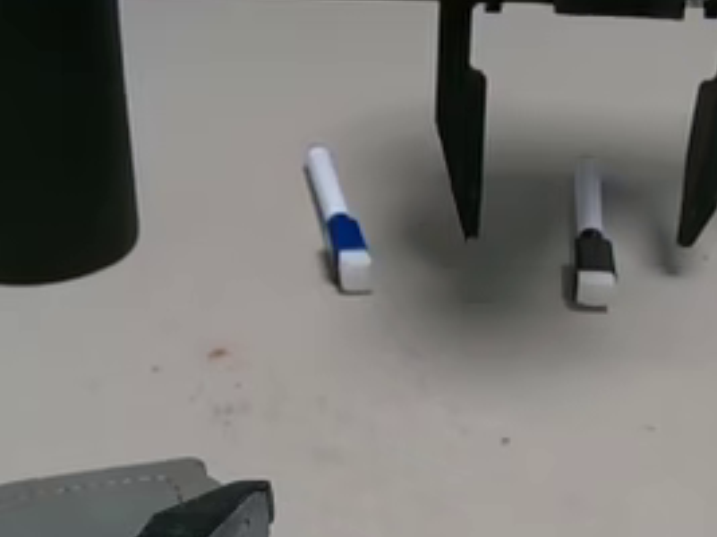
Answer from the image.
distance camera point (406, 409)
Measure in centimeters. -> 27.6cm
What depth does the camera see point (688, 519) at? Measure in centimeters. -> 23.0cm
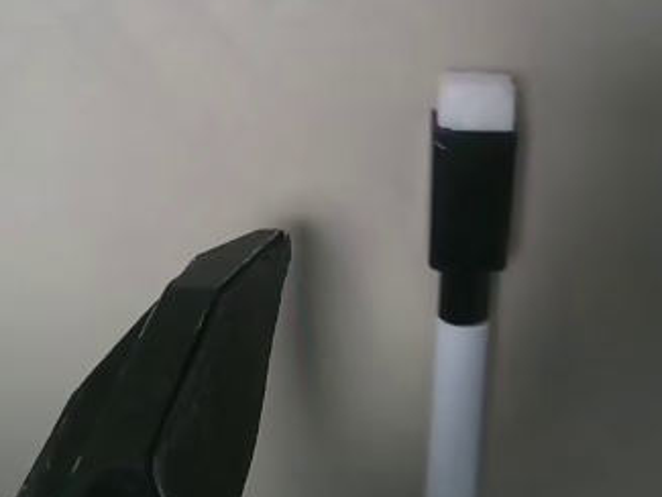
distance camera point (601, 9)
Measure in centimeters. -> 11.3cm
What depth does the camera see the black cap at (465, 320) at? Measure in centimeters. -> 13.4cm
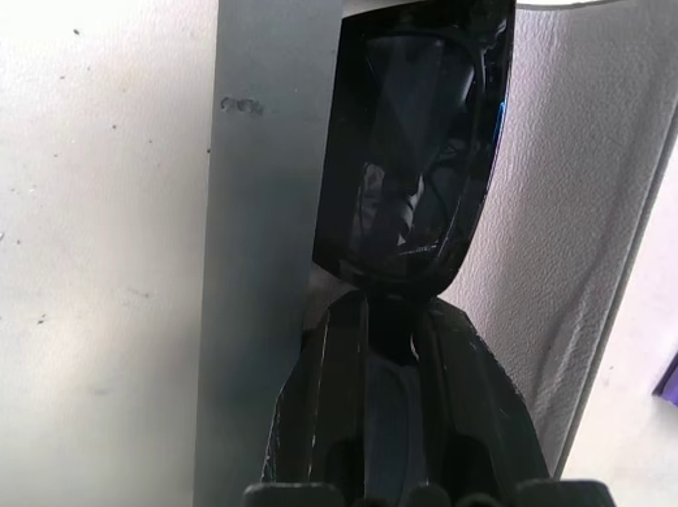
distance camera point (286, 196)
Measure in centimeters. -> 10.3cm
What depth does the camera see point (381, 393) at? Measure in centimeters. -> 12.6cm
